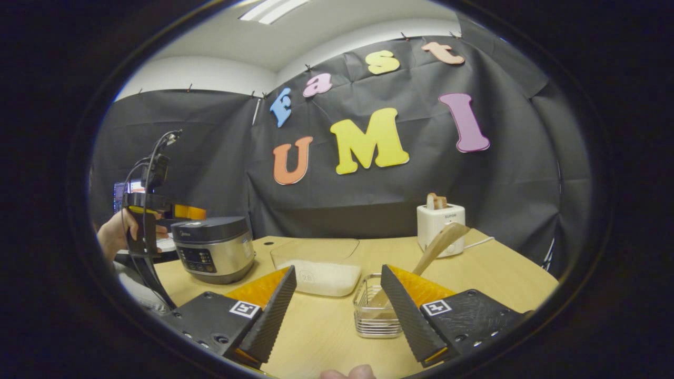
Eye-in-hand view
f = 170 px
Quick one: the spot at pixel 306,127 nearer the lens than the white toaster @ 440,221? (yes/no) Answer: no
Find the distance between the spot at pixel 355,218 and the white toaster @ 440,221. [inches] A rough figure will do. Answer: 17 in
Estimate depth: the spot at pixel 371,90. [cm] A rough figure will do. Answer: 68 cm
